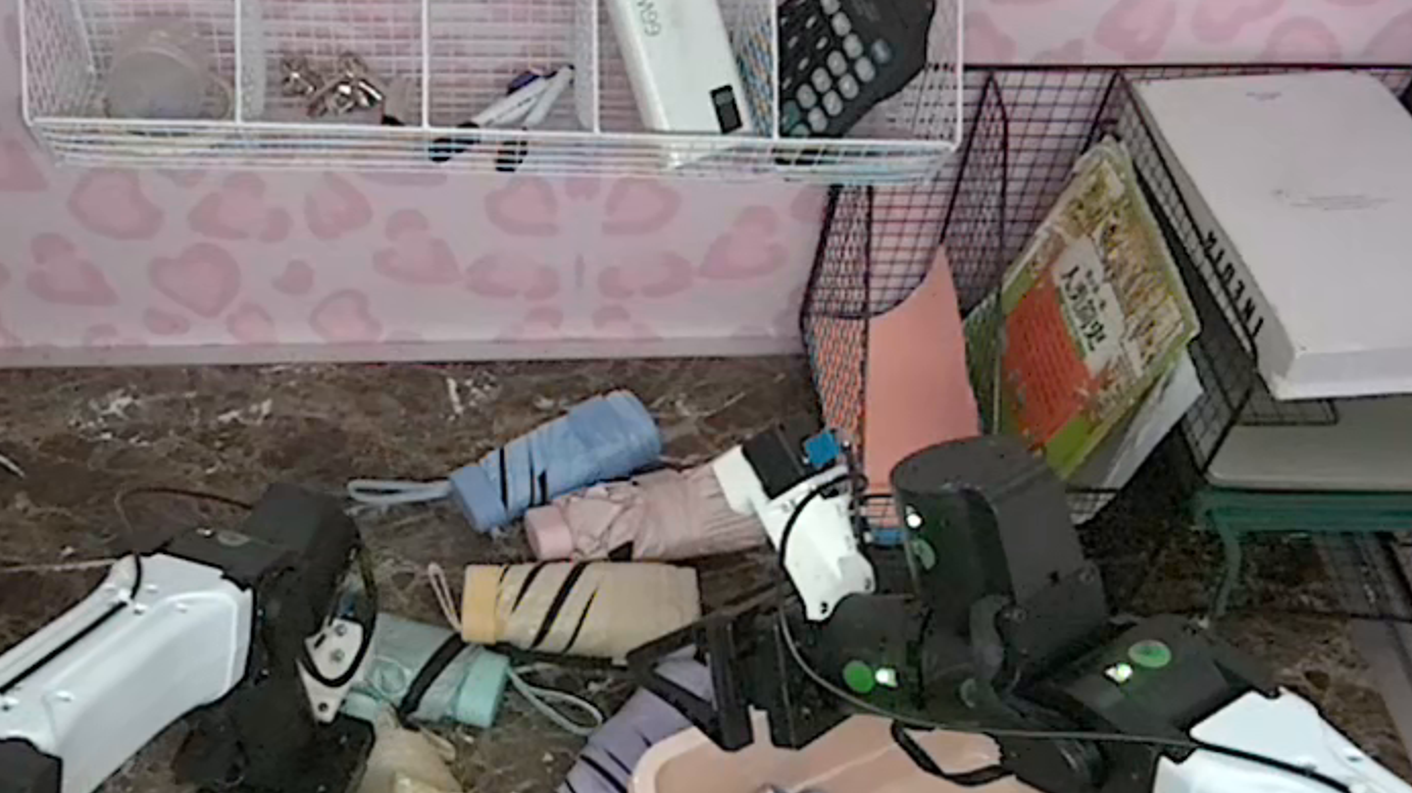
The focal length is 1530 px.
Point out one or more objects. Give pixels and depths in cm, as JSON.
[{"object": "green red book", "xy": [1094, 314], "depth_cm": 103.1}, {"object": "black calculator", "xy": [849, 31], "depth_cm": 93.5}, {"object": "black wire desk organizer", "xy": [1327, 306], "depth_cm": 91.5}, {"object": "white paper stack", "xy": [1357, 255], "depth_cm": 95.0}]
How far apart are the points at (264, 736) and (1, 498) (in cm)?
44.9
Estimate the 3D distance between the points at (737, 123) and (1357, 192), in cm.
40.6
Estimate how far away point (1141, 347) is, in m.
0.981
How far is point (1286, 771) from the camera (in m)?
0.539
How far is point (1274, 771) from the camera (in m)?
0.540
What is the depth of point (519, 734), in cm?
101.1
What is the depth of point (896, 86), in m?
0.915
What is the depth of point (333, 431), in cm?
118.7
